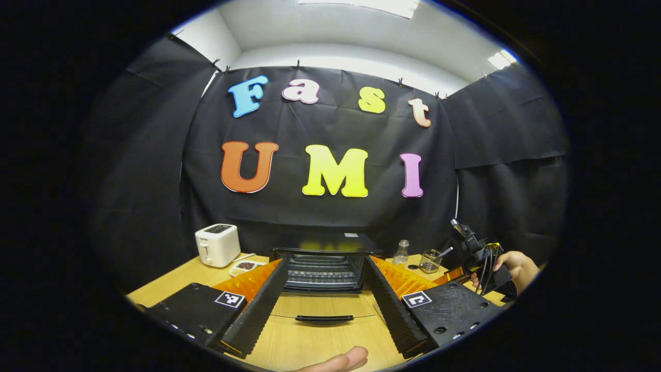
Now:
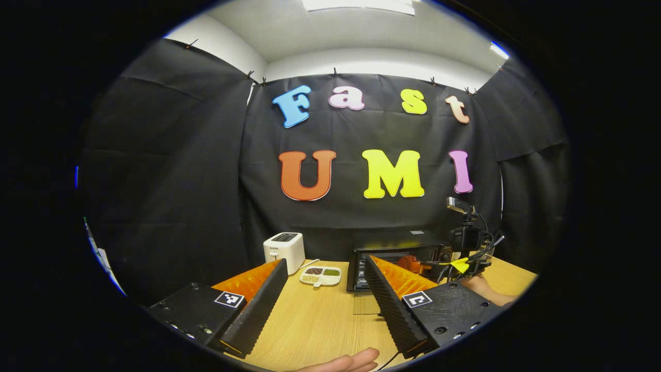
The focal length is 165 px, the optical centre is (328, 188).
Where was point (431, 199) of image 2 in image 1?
[375, 200]
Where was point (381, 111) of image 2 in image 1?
[334, 106]
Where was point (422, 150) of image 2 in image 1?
[371, 149]
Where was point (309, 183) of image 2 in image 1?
[248, 175]
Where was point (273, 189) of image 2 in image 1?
[213, 179]
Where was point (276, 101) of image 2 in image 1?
[231, 90]
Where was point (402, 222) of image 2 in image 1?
[341, 222]
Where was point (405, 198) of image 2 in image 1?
[346, 197]
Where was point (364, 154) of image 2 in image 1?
[308, 149]
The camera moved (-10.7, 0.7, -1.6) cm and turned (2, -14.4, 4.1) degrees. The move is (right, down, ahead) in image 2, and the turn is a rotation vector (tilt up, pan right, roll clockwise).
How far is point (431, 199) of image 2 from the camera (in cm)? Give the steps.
Same point in image 1: (375, 200)
Lens distortion: too large to triangulate
Depth by eye ~ 74.1 cm
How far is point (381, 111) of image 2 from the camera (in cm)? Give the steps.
Same point in image 1: (334, 106)
Lens distortion: too large to triangulate
Depth by eye ~ 86.2 cm
